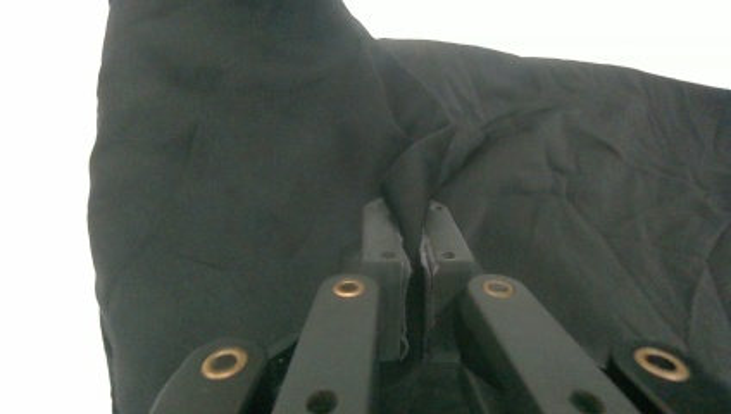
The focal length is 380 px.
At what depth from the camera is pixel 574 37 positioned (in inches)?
9.43

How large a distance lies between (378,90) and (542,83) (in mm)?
107

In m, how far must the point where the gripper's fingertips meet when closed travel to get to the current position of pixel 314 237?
0.036

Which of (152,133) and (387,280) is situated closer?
(387,280)

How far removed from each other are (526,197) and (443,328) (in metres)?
0.127

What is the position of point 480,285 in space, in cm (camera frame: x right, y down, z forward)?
(2.3, 1.6, 7.5)

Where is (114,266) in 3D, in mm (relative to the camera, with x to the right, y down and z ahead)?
(-68, 16, 101)

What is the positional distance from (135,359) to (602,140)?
0.235m

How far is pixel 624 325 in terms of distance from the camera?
0.171 meters

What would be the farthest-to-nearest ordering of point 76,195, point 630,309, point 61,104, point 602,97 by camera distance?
point 602,97, point 630,309, point 61,104, point 76,195

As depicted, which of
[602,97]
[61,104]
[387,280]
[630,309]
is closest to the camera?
[387,280]

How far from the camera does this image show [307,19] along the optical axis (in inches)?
6.67

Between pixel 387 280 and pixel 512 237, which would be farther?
pixel 512 237

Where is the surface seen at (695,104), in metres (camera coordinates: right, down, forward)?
(0.207, -0.065, 0.233)

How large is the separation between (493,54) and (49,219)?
0.211 meters

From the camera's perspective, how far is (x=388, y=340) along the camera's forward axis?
8.2 cm

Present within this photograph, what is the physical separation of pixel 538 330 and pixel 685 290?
18.2 cm

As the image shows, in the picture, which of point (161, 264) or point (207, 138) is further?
point (207, 138)

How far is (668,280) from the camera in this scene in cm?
18.6

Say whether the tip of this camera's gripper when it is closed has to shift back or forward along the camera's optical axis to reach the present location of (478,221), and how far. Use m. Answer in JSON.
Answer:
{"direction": "forward", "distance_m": 0.064}

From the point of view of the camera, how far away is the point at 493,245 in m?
0.174

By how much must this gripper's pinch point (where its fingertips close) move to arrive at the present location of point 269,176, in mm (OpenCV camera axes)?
(-46, -19, 31)

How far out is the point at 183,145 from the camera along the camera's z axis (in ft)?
0.447

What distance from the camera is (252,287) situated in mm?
121

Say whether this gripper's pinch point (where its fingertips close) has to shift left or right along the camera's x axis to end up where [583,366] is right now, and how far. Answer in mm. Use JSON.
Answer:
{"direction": "right", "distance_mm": 22}

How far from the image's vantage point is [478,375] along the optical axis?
6.8 centimetres

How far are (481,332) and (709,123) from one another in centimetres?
26.5
